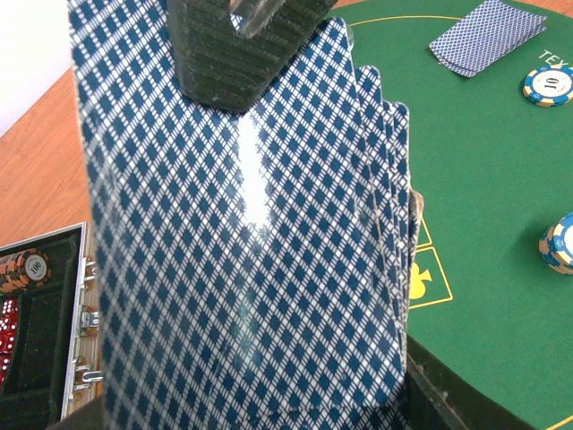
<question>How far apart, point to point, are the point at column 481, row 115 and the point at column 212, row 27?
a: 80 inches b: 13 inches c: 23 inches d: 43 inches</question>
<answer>b</answer>
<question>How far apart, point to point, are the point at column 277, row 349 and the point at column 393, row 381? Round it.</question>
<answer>1 inch</answer>
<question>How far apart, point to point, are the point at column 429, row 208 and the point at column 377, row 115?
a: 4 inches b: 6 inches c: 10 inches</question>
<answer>c</answer>
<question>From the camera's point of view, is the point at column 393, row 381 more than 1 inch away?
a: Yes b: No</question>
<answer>a</answer>
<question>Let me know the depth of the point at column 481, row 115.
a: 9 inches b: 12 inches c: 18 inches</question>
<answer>b</answer>
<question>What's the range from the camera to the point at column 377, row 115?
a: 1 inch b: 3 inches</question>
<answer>b</answer>
